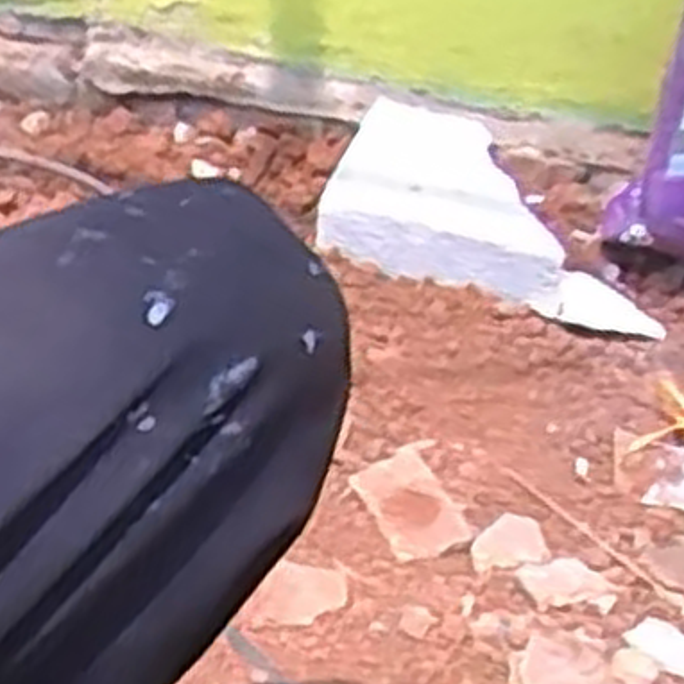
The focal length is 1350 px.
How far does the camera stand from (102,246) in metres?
0.435

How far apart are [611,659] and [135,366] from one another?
0.548m

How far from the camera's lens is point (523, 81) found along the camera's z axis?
1427 mm

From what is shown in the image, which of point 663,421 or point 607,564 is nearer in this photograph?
point 607,564

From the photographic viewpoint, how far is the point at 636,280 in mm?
1290

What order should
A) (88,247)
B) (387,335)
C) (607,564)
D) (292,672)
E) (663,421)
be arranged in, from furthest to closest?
(387,335) → (663,421) → (607,564) → (292,672) → (88,247)

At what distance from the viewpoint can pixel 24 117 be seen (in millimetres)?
1493

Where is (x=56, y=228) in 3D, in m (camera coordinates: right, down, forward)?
(-0.091, -0.036, 0.442)

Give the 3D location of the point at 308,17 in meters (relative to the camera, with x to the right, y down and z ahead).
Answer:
(-0.036, -0.357, 1.492)

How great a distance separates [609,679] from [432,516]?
0.184 metres

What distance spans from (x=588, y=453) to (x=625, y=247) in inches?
11.61

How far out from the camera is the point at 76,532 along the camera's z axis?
1.321 ft

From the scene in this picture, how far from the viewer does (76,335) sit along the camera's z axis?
0.418 meters

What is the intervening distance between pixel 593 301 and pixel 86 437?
34.26 inches

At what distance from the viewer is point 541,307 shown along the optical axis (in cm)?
121.8

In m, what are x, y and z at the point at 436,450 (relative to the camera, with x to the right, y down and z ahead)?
(0.074, 0.085, 1.054)

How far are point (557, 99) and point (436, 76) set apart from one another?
13.8cm

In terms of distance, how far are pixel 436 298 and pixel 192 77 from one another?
0.439 m

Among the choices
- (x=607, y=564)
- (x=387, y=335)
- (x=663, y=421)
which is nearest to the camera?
(x=607, y=564)

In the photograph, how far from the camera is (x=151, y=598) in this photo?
0.438 metres

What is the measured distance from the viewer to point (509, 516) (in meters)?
0.985

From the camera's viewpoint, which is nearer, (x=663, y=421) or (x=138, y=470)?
(x=138, y=470)

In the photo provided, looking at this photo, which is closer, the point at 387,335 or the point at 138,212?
the point at 138,212
